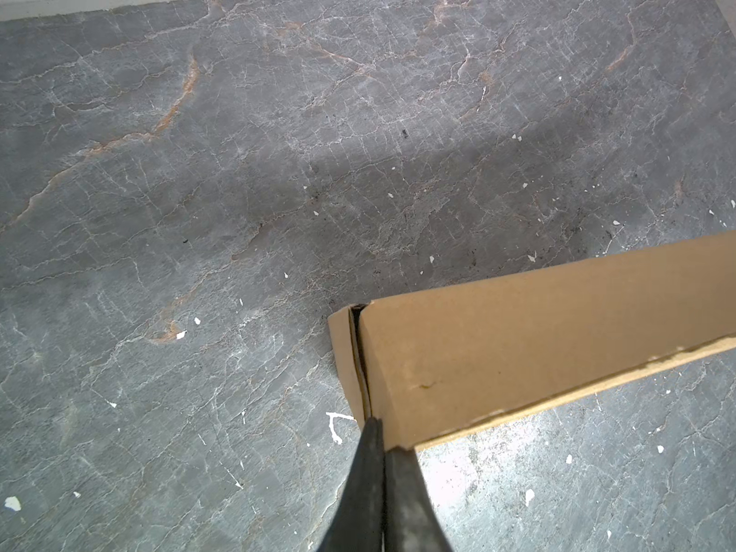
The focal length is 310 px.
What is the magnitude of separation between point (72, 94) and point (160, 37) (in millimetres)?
83

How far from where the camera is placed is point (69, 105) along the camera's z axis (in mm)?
254

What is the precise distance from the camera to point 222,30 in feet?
0.935

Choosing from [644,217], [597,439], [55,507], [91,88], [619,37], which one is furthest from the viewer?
[619,37]

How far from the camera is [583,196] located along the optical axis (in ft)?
1.101

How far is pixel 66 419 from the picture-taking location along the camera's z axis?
22.8 cm

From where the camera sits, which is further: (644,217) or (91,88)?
(644,217)

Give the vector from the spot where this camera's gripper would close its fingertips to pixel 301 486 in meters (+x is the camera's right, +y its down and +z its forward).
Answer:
(-0.055, 0.103, 0.151)

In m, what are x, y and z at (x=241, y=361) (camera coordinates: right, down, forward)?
(-0.098, 0.062, 0.251)

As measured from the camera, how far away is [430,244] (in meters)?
0.293

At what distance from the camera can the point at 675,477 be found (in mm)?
307

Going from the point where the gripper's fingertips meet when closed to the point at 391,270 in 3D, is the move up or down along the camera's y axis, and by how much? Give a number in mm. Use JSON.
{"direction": "up", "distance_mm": 52}

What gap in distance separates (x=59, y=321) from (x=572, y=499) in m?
0.443

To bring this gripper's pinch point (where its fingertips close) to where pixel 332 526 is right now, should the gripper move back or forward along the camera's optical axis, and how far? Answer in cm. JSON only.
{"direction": "back", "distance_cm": 3.2}

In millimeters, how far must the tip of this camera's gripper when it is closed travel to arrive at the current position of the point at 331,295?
180

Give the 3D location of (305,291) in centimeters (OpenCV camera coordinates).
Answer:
(-5.2, 1.1, 26.7)

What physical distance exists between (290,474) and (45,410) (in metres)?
0.170

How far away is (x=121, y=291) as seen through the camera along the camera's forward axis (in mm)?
243

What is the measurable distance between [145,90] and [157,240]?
0.123 m

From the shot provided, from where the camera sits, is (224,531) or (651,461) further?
(651,461)

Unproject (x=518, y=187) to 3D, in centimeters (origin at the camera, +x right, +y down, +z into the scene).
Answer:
(16.3, -9.0, 32.1)

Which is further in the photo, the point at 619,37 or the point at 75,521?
the point at 619,37

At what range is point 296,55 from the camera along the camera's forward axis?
0.294 m

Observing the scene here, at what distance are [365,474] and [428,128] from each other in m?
0.307

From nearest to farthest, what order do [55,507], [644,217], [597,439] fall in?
1. [55,507]
2. [597,439]
3. [644,217]

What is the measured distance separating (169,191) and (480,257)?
0.280 metres

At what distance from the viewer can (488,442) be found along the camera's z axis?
277 mm
